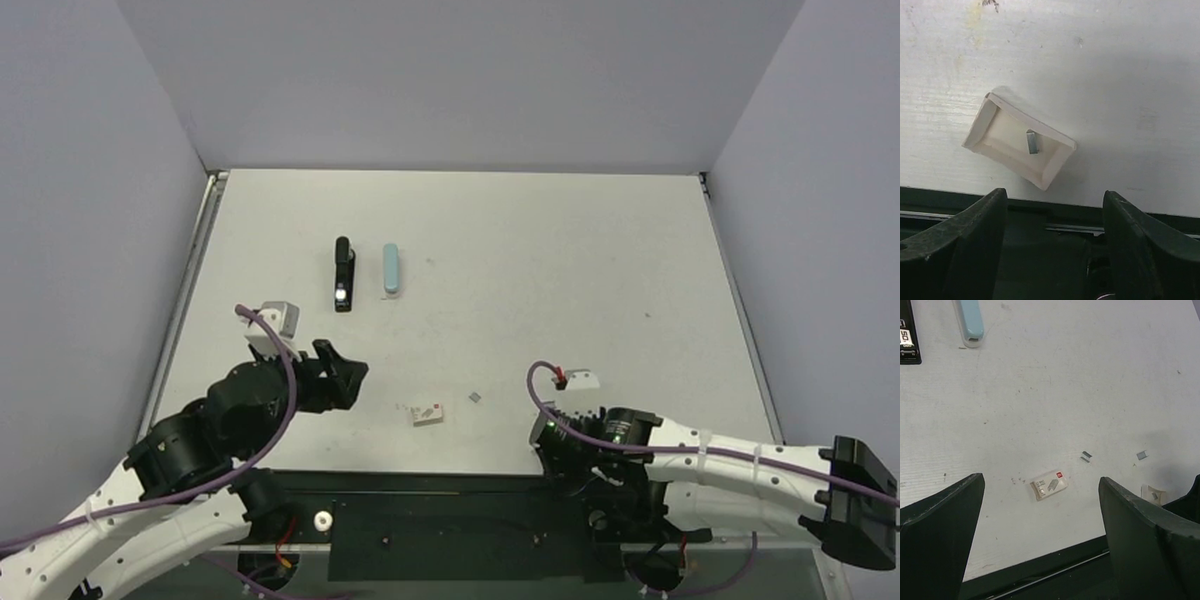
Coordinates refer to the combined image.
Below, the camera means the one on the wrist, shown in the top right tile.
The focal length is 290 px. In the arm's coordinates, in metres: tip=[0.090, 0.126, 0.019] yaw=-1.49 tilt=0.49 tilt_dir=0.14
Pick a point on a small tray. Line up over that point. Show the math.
Small tray: pixel (982, 127)
Spot straight below the gripper: (1056, 177)
Error right in the image ~ -0.040 m
Error up in the image ~ 0.030 m
Image right, in the arm's axes = (cos(yaw), sin(yaw)) = (cos(-1.49), sin(-1.49)) = (0.081, -0.997)
Image up, in the arm's axes = (-sin(yaw), cos(yaw)) = (0.997, 0.081)
Move = error right * image right + error up * image up = -0.040 * (0.081, -0.997) + 0.030 * (0.997, 0.081) = (0.027, 0.042) m
Goal = tip + move = (0.090, 0.126) + (0.027, 0.042) = (0.117, 0.168) m
Distance to move = sqrt(0.027**2 + 0.042**2) = 0.050 m
Lined up before moving (within 0.02 m)? 0.050 >= 0.02, so no
